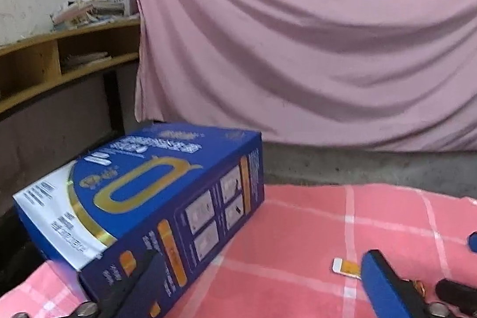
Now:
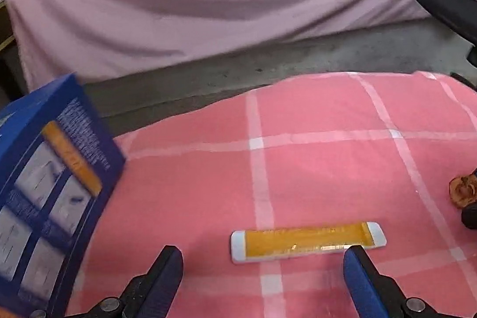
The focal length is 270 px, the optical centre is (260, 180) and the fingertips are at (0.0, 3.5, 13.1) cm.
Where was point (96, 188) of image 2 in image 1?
[247, 209]
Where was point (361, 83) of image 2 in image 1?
[422, 197]
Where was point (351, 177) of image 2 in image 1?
[403, 254]
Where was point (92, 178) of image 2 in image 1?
[248, 202]
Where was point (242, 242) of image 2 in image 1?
[337, 266]
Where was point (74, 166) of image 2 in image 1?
[245, 189]
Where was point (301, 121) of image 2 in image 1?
[379, 212]
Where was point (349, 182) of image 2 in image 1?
[401, 257]
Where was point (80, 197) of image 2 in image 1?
[240, 210]
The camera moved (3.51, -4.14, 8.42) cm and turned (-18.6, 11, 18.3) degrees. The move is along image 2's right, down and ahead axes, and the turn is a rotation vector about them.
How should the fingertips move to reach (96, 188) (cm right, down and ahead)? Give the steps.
Same point in image 1: (247, 209)
Lens distortion: too large to triangulate
Depth by eye ≈ 13.1 cm
Right of the camera ≈ -9.2 cm
Down from the camera ≈ 0.5 cm
From the fingertips = (right, down, depth) − fingertips = (-9.2, 0.5, 13.1) − (0.0, 3.5, 13.1) = (-9.2, -3.0, 0.0) cm
Between the fingers? no
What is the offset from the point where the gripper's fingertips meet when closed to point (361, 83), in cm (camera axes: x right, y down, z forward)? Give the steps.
Same point in image 1: (422, 197)
Lens distortion: too large to triangulate
Depth by eye ≈ 20.7 cm
Right of the camera ≈ 8.5 cm
Down from the camera ≈ -8.2 cm
From the fingertips = (right, down, depth) − fingertips = (8.5, -8.2, 20.7) − (0.0, 3.5, 13.1) = (8.5, -11.7, 7.6) cm
Between the fingers? no
